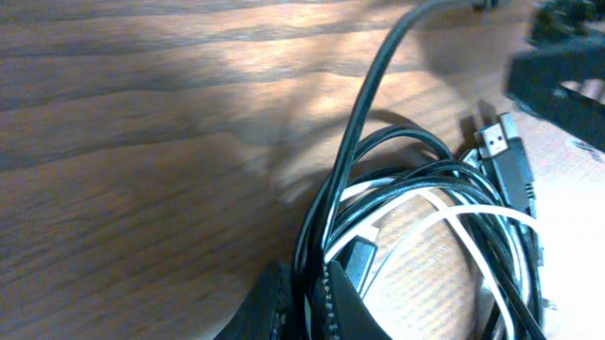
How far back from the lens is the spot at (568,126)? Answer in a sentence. The depth of the spot at (568,126) is 91 mm.
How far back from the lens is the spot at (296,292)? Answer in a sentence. The depth of the spot at (296,292) is 94 mm.
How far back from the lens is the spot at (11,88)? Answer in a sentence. The depth of the spot at (11,88) is 77 mm.
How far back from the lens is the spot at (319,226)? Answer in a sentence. The depth of the spot at (319,226) is 101 mm.
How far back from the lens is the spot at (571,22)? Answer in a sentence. The depth of the spot at (571,22) is 104 mm.
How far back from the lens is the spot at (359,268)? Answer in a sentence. The depth of the spot at (359,268) is 111 mm.
